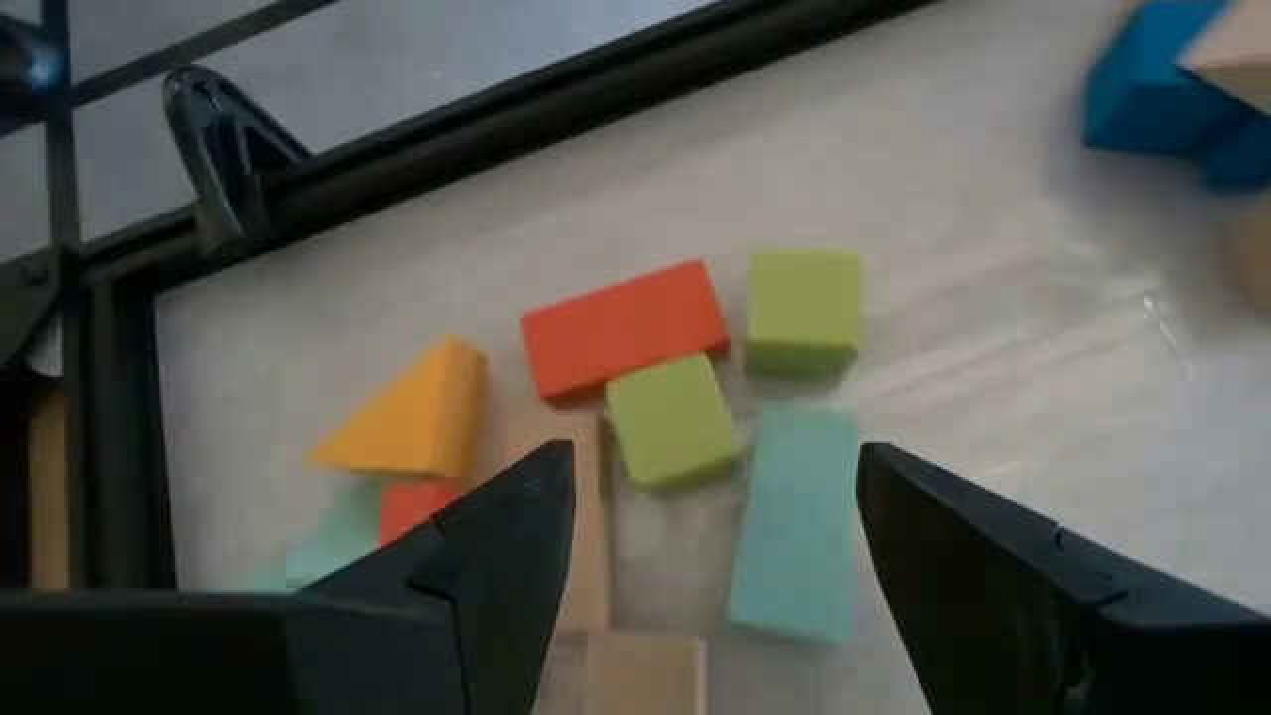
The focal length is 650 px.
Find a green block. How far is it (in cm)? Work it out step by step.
Position in the image: (672, 424)
Edges: (654, 366), (690, 482)
Apparent size = √((690 - 654)² + (482 - 366)²) = 121 px
Physical size ≈ 3.4 cm
Depth = focal length · physical size / apparent size = 650 · 3.4 / 121 = 18.3 cm
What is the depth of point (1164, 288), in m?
0.192
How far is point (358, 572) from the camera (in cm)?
6.3
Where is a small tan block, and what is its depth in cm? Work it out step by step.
Position in the image: (646, 666)
Edges: (588, 673), (706, 673)
Apparent size = 706 - 588 = 118 px
Physical size ≈ 3.1 cm
Depth = focal length · physical size / apparent size = 650 · 3.1 / 118 = 17.1 cm
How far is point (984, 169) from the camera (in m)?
0.212
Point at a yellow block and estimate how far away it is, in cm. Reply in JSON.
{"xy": [412, 435], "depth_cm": 18.9}
